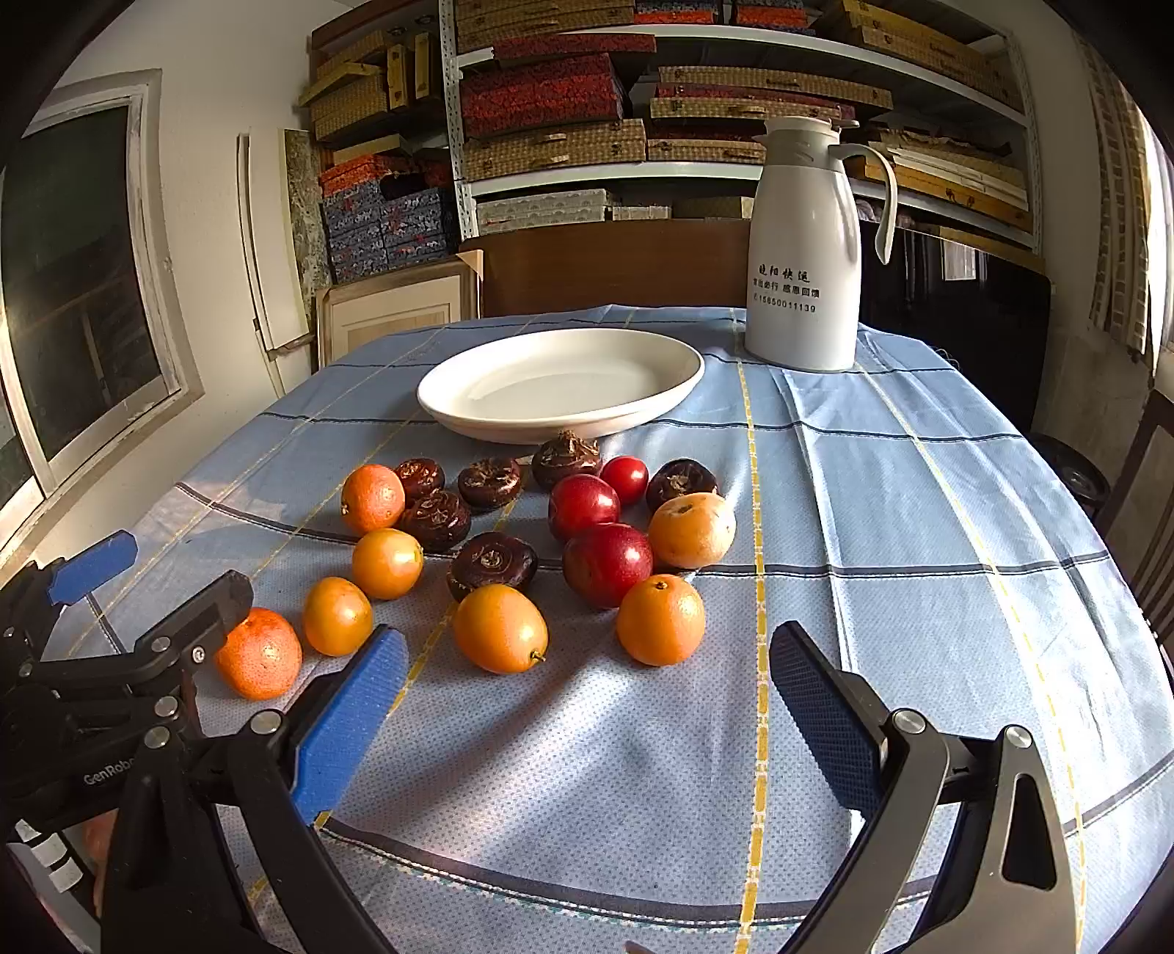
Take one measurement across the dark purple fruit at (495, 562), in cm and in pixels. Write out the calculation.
Actual size ≈ 4.4 cm
Edge pixels: (449, 570), (536, 556)
Size in pixels = √((536 − 449)² + (570 − 556)²) = 88 px
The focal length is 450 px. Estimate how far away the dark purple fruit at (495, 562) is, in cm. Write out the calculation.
Distance = focal length × actual size ÷ size in pixels = 450 × 4.4 ÷ 88 = 22.5 cm
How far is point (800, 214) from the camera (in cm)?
37.3
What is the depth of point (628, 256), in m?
1.15
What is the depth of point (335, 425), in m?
0.43
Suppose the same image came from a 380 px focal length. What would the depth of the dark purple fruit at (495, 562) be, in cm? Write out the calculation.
Distance = focal length × actual size ÷ size in pixels = 380 × 4.4 ÷ 88 = 19.0 cm
